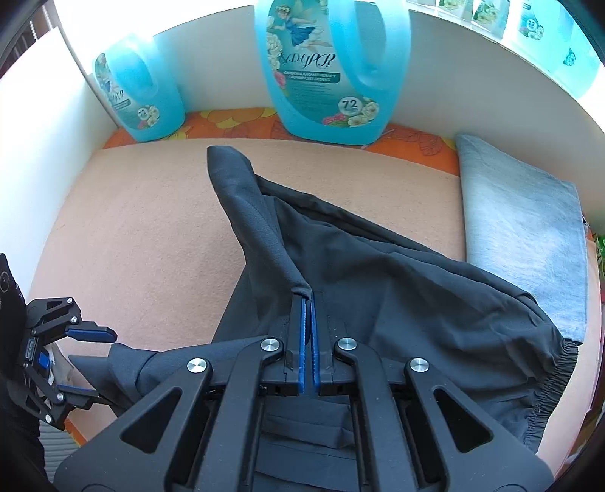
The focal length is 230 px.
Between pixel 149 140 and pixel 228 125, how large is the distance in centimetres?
17.4

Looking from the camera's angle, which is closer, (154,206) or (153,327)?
(153,327)

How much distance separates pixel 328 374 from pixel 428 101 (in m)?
0.34

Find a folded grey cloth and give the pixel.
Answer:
[522,234]

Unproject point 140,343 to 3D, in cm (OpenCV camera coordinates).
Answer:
(-17.0, 10.8, 18.3)

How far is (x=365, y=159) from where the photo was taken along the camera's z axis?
259mm

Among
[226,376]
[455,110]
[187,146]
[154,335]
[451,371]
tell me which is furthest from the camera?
[187,146]

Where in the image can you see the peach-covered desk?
(144,227)

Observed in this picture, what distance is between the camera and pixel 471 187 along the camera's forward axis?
21.7 cm

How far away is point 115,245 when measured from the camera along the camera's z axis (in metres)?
0.24

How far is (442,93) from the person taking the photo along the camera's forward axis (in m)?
0.22

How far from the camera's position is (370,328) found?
0.16 meters

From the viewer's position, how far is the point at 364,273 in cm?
17.9

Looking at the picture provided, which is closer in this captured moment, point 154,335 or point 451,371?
point 451,371

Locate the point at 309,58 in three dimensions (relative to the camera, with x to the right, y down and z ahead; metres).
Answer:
(0.007, -0.183, 0.182)

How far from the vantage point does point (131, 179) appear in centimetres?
29.5

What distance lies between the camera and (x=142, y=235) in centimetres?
24.1

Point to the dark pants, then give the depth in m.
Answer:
(378,272), 0.175 m

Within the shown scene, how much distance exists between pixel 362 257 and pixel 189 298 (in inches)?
6.48

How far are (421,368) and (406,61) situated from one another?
0.25 meters
